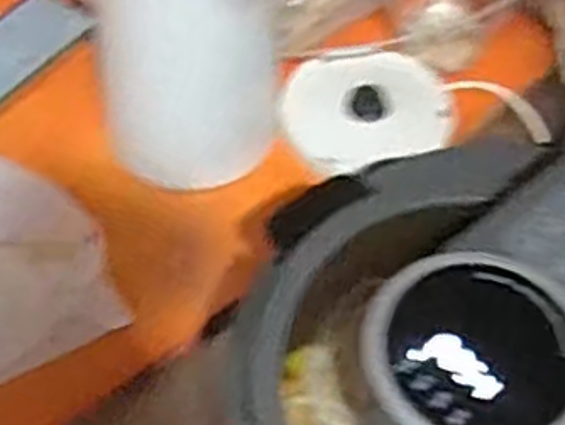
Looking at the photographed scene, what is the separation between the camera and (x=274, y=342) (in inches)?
22.54

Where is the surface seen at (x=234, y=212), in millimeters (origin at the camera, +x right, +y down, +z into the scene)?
(-40, 0, 816)

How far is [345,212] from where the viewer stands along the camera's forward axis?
0.621 meters

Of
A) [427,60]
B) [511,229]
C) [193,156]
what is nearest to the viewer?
[511,229]

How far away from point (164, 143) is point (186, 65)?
0.236 ft

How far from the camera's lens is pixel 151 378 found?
752 millimetres

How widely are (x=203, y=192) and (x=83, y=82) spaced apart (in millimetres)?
163

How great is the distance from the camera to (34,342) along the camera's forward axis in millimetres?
737

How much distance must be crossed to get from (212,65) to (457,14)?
27.6 cm

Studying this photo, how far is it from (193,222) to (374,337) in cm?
35.0

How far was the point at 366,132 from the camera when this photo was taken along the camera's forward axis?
34.23 inches

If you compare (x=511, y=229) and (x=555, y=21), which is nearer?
(x=511, y=229)

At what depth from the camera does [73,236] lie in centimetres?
75.4

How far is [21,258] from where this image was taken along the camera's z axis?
748mm

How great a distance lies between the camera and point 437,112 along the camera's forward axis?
0.876m

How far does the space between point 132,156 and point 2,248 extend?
14.3cm

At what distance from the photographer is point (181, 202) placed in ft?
2.734

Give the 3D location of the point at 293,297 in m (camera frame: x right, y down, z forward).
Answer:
(0.007, 0.050, 0.588)

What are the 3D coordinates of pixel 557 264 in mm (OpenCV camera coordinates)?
(152, 29, 545)

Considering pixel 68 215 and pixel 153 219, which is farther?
pixel 153 219

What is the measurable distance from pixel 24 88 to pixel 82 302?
0.245 m

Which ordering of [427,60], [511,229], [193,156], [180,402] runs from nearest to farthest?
1. [511,229]
2. [180,402]
3. [193,156]
4. [427,60]

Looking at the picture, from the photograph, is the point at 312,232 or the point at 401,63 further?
the point at 401,63
